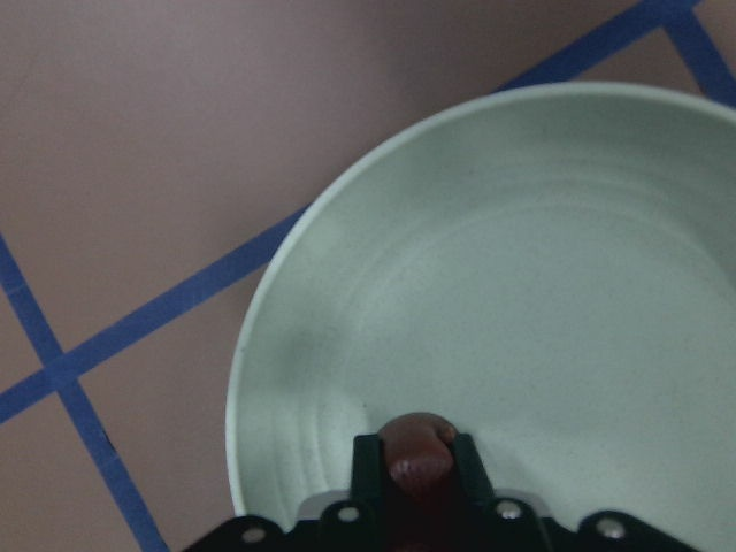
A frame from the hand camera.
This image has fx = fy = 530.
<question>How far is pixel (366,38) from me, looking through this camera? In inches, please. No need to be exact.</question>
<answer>7 in.</answer>
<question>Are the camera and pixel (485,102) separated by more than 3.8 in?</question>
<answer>Yes.</answer>
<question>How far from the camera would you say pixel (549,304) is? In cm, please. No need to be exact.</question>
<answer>17 cm.</answer>
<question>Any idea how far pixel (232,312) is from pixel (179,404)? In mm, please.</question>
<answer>39 mm.</answer>
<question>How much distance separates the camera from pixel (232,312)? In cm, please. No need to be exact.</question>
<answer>19 cm.</answer>
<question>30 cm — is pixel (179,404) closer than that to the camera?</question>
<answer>Yes.</answer>
